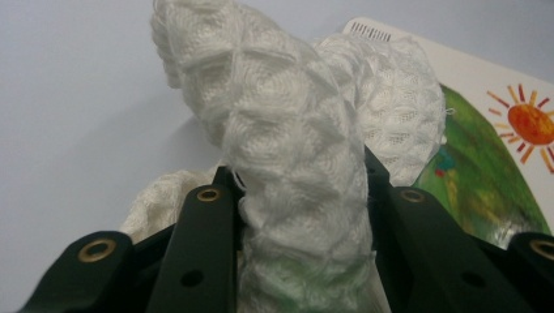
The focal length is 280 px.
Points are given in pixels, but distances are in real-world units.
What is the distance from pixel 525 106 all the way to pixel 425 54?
0.181 ft

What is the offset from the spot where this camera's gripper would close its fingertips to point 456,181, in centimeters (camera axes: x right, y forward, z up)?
(6.9, 1.2, -0.9)

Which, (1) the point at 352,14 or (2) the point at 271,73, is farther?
(1) the point at 352,14

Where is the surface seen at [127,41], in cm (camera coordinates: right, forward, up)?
(-8.8, 16.5, 6.8)

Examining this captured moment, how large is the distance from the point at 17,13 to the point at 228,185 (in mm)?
191

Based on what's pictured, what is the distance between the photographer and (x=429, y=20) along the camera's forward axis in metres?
0.18

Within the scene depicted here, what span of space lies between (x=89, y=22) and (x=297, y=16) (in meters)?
0.13

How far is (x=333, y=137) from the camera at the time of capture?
0.07 metres

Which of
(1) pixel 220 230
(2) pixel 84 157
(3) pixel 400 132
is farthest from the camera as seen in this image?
(2) pixel 84 157

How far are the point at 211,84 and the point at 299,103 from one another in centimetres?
2.3

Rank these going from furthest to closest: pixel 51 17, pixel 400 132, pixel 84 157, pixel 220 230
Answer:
pixel 51 17, pixel 84 157, pixel 400 132, pixel 220 230

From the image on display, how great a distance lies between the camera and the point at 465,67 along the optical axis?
151mm

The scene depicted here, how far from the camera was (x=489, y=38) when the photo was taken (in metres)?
0.17

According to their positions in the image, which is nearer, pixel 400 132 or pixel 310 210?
pixel 310 210

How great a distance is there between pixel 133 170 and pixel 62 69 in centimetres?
7.8

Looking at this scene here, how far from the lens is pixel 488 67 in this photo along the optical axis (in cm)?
15.1

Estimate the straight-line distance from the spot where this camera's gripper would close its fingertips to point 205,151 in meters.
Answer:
0.05

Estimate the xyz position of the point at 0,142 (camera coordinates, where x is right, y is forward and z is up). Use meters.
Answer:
(-0.136, 0.139, 0.007)

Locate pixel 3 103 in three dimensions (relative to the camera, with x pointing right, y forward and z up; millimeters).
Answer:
(-142, 147, 28)

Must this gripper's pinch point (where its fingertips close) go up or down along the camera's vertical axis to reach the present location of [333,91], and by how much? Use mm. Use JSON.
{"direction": "up", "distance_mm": 18}

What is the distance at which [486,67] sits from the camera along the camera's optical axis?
0.15 metres

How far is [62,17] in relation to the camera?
0.17m

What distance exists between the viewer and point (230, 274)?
0.05 metres

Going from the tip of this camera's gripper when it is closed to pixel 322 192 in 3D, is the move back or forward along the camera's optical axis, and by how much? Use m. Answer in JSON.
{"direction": "back", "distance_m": 0.045}

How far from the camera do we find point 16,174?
13.3cm

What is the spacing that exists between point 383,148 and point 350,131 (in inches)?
1.64
